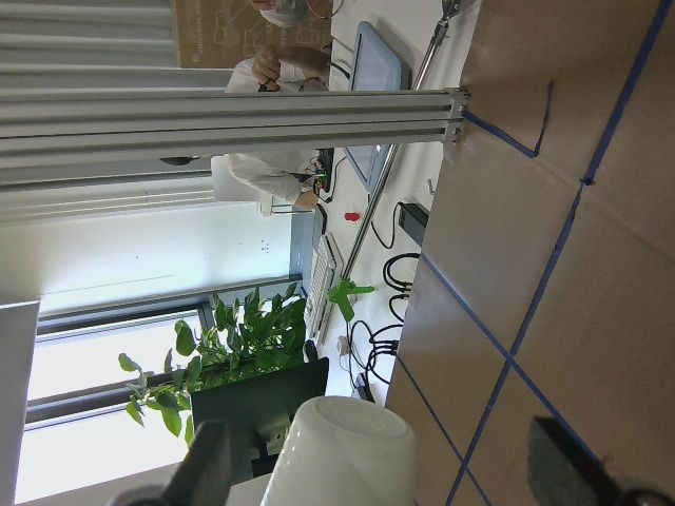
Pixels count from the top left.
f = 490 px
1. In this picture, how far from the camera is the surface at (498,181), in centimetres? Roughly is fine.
The camera is 60cm from the surface at (498,181).
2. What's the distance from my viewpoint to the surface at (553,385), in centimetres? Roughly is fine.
I'd estimate 56cm.
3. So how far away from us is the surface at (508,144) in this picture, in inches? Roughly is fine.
Depth: 23in.
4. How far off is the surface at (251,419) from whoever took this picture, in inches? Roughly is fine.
About 45in.
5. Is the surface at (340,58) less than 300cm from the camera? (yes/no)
yes
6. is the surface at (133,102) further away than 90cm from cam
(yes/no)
no
